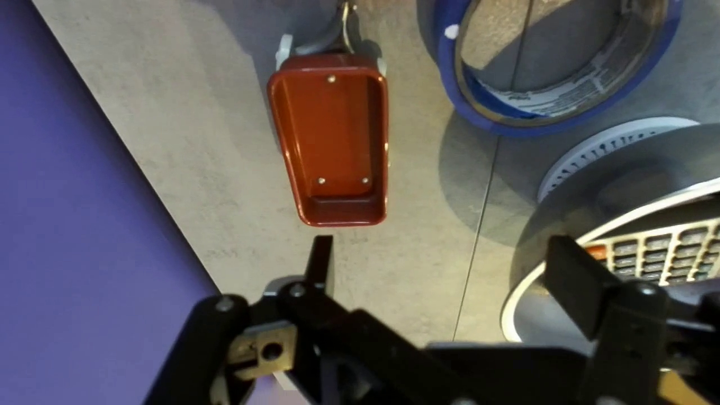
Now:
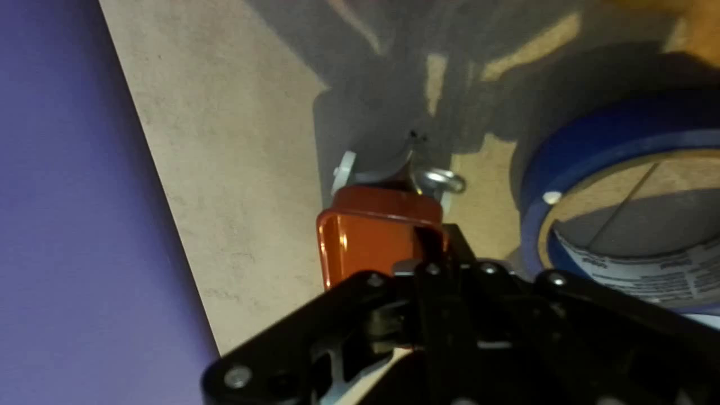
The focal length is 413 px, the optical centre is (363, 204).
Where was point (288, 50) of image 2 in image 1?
out of view
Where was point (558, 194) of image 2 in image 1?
[456, 27]
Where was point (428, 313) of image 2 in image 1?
on the gripper
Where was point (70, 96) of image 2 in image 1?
[20, 80]
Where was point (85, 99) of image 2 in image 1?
[35, 82]
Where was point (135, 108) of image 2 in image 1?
[82, 81]
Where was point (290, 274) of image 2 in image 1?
[272, 208]
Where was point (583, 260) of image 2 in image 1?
[509, 98]
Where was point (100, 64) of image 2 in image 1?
[38, 45]
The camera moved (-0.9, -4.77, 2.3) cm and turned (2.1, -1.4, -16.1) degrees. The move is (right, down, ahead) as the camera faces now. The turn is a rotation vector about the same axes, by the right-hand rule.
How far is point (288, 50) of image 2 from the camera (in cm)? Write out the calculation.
Match in image 1: out of view, so can't triangulate
Estimated depth ≈ 15.8 cm
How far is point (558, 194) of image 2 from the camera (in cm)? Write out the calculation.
Match in image 1: (456, 27)
Lens distortion: small
Without the rotation = (456, 27) rotated by (-2.1, 1.4, 16.1) degrees = (508, 77)
Shift in y = 77 - 194 = -117 px
Pixels from centre = 77 - 204 = -127 px
Depth = (focal length × move down - pixels from centre × move ahead) / shift = (413 × (-4.77) - (-127) × 2.3) / (-117) = (-1970.01 - (-292.1)) / (-117) = -1677.91 / (-117) = 14.3 cm
